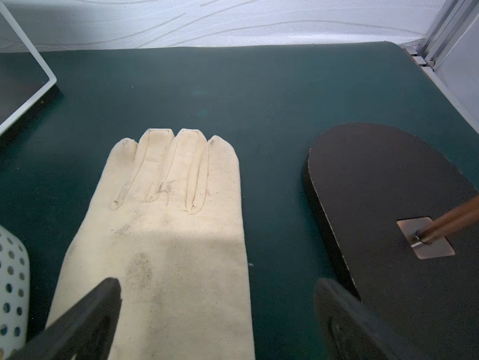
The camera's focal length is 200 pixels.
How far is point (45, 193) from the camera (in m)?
0.210
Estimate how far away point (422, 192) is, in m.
0.169
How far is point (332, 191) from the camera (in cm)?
17.6
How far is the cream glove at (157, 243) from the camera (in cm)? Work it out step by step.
Real size ~ 14.4 cm
Edge pixels: (70, 244), (244, 243)
Apparent size = sqrt((244 - 70)**2 + (244 - 243)**2) = 174 px
Depth = focal length * real size / apparent size = 200 * 14.4 / 174 = 16.6 cm
